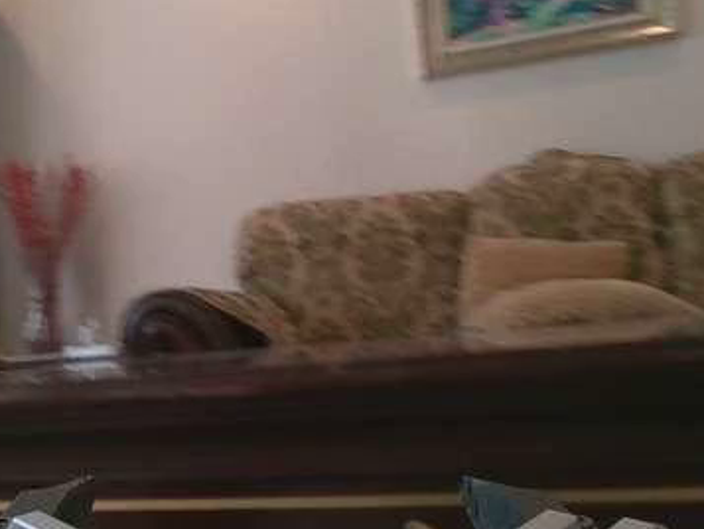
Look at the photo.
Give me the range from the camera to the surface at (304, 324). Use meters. 2.37
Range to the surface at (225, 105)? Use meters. 2.85
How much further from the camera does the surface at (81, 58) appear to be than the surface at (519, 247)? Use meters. 0.69
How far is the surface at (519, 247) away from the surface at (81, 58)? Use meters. 1.84
